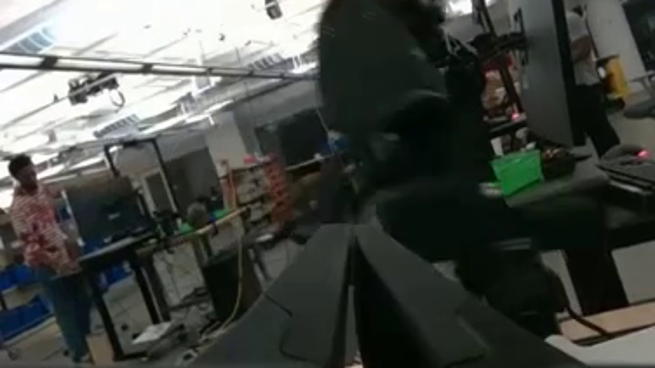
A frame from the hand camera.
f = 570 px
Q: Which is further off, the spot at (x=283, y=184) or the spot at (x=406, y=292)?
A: the spot at (x=283, y=184)
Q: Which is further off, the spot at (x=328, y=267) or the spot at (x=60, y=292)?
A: the spot at (x=60, y=292)
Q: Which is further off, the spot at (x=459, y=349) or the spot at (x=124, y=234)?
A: the spot at (x=124, y=234)
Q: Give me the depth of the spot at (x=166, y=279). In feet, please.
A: 15.2ft
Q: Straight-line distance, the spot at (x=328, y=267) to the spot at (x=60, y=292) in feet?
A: 15.0ft
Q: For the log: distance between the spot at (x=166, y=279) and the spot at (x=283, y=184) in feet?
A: 4.3ft
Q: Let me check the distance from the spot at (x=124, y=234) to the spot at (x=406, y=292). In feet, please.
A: 15.4ft
